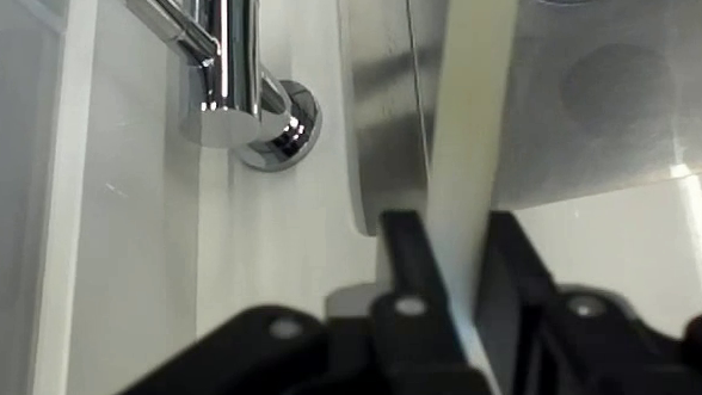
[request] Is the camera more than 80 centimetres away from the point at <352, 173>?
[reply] no
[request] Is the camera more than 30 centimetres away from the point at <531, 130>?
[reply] yes
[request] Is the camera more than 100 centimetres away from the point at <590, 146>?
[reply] no
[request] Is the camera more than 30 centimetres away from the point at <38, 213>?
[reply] yes
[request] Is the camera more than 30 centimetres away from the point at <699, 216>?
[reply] yes
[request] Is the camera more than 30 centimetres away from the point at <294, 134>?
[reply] yes
